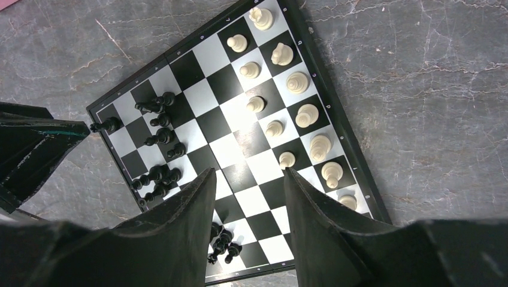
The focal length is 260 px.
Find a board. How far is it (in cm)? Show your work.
Position in the image: (219, 131)
Opposite edges: (184, 39), (291, 267)
Size in pixels = √((291 − 184)² + (267 − 39)²) = 252 px
Physical size ≈ 28.0 cm
Distance = focal length × physical size ÷ size in pixels = 260 × 28.0 ÷ 252 = 28.9 cm
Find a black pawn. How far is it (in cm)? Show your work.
Position in the image: (178, 150)
Opposite edges: (170, 158), (185, 145)
Size in pixels = √((185 − 170)² + (158 − 145)²) = 20 px
Physical size ≈ 2.3 cm
Distance = focal length × physical size ÷ size in pixels = 260 × 2.3 ÷ 20 = 29.9 cm
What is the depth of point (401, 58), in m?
0.225
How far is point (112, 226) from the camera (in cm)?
39.6
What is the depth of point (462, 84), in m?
0.216
